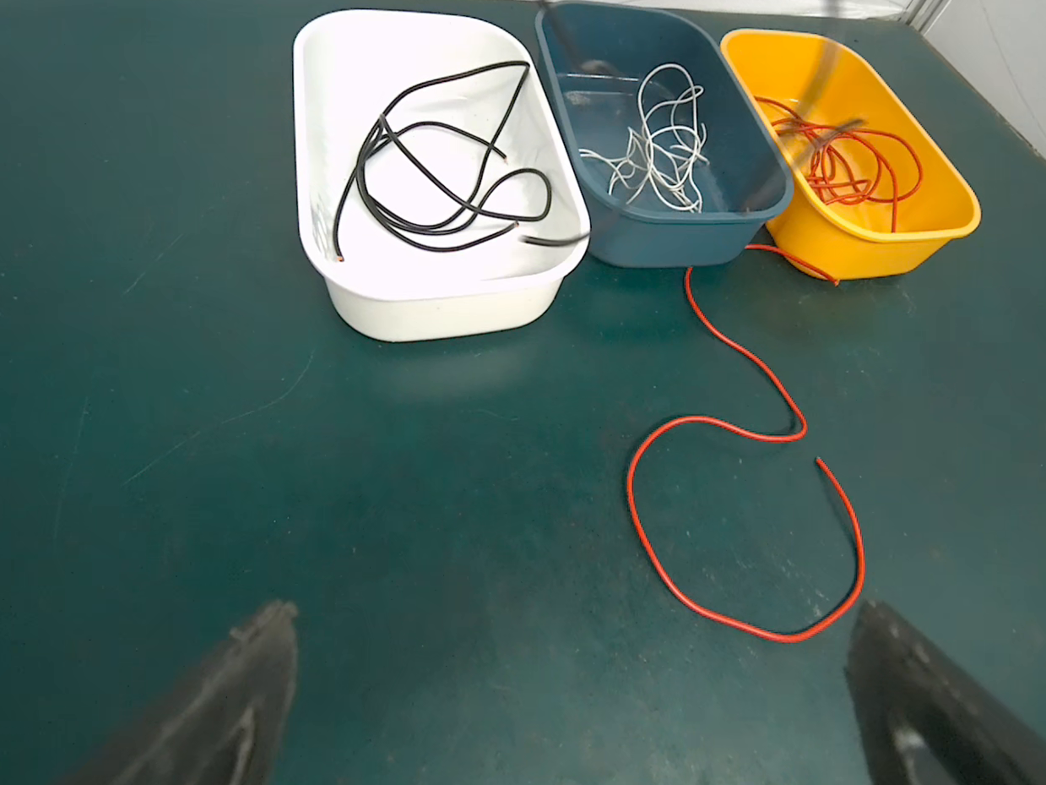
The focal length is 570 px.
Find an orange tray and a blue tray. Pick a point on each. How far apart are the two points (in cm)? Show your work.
Orange tray: pixel (872, 249), depth ≈ 41.5 cm
Blue tray: pixel (653, 241), depth ≈ 38.4 cm
Difference in the image plane ≈ 16.6 cm
Depth difference = 41.5 - 38.4 = 3.1 cm
Distance = √(difference in the image plane² + depth difference²) = √(16.6² + 3.1²) = 16.9 cm
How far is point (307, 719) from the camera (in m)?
0.242
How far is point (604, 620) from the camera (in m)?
0.288
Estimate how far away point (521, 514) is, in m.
0.309
